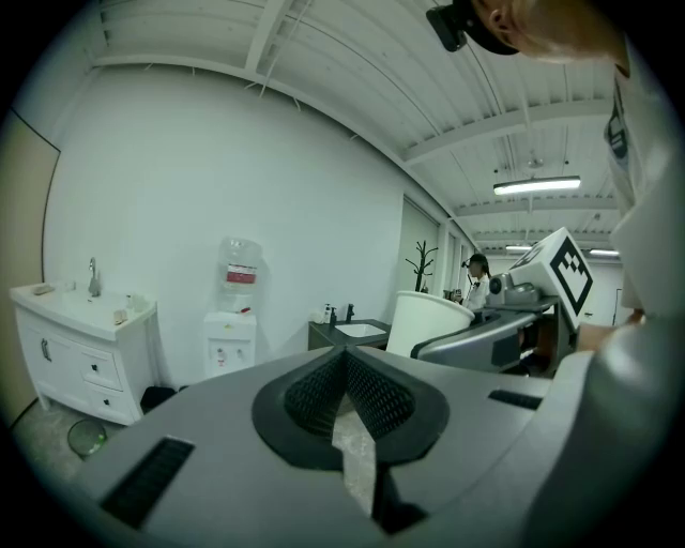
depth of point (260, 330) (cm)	110
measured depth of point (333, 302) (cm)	148
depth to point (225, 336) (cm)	73
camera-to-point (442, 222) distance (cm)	311
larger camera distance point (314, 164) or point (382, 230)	point (382, 230)
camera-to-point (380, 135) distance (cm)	150
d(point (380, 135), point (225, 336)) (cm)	232
